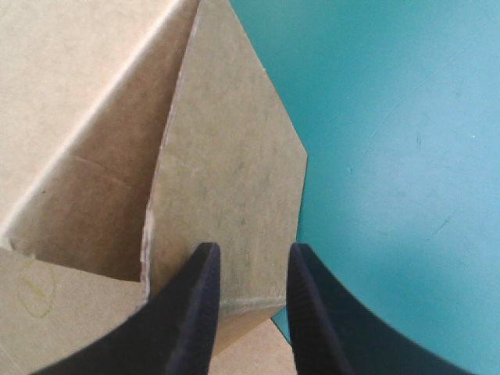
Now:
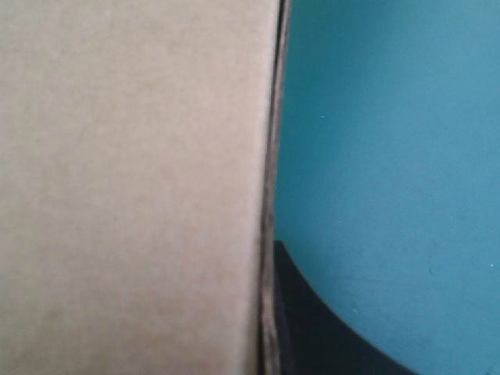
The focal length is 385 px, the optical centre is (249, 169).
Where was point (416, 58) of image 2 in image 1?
out of view
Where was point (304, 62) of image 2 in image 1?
out of view
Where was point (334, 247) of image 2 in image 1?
[339, 119]
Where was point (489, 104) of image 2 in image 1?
out of view
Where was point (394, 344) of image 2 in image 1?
[376, 195]
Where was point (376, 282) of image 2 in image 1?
[369, 147]
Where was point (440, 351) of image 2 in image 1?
[412, 201]
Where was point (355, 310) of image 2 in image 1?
[348, 168]
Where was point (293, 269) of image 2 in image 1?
on the gripper
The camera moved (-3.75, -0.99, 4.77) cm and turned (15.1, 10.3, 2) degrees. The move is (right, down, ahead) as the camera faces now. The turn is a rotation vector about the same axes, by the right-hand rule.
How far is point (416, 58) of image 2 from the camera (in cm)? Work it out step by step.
Match in image 1: out of view, so can't triangulate
Depth by eye ≈ 26.9 cm
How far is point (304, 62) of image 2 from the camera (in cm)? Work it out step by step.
Match in image 1: out of view, so can't triangulate
Depth by eye ≈ 28.6 cm
